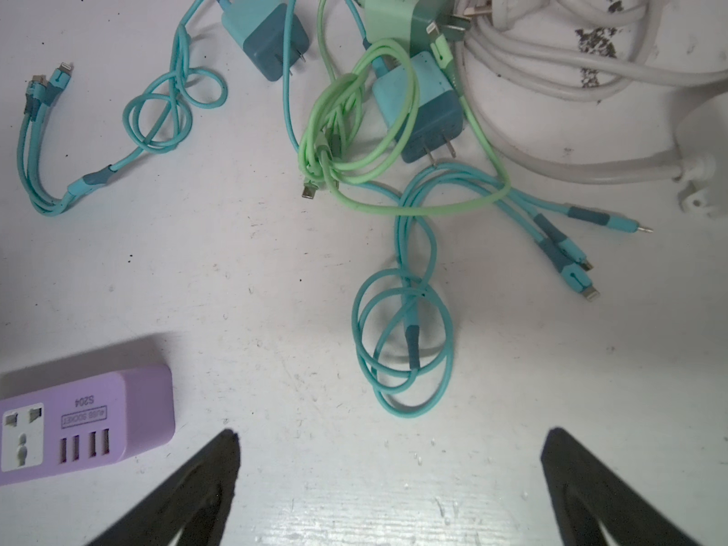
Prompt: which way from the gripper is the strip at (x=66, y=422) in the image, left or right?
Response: Left

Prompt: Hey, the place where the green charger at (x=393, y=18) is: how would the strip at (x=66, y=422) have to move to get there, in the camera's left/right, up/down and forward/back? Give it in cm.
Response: Right: 19.9 cm, up: 22.4 cm, back: 0.8 cm

